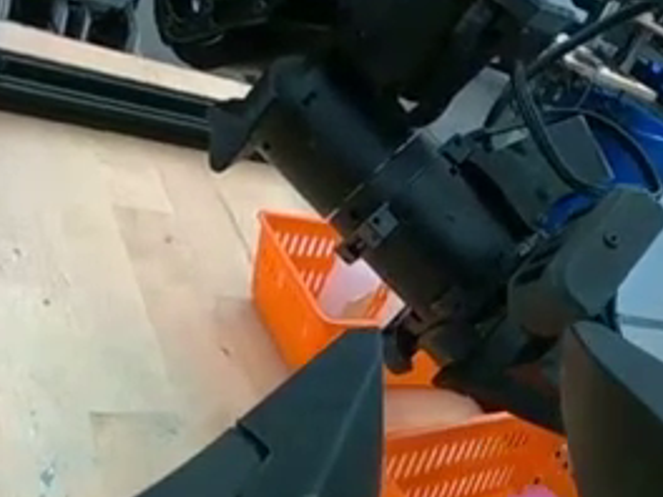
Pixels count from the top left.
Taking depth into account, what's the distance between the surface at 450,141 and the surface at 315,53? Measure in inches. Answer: ~2.5in
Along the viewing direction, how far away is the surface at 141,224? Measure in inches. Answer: Approximately 22.0in.
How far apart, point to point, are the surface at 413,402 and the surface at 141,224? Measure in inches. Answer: That's roughly 8.5in.
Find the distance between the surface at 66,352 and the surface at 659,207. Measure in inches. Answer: Roughly 11.7in in a straight line.
